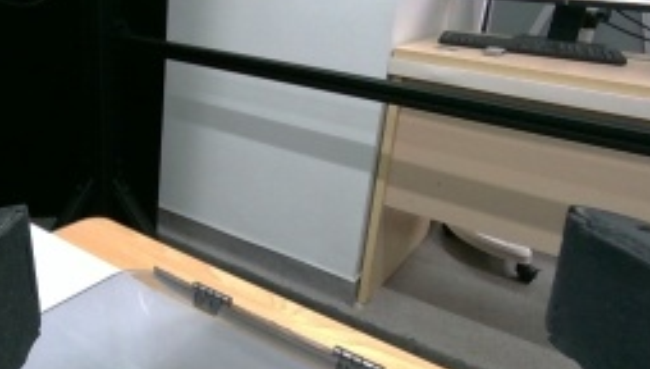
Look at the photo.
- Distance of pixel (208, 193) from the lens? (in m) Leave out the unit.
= 1.80
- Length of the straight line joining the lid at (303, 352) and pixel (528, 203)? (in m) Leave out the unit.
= 1.15
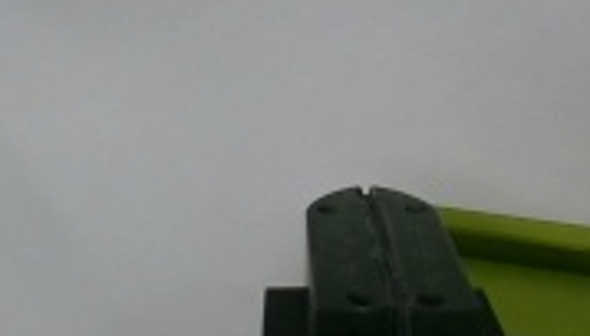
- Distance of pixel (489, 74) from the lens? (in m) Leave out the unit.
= 0.13
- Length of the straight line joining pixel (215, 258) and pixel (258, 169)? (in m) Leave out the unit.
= 0.02
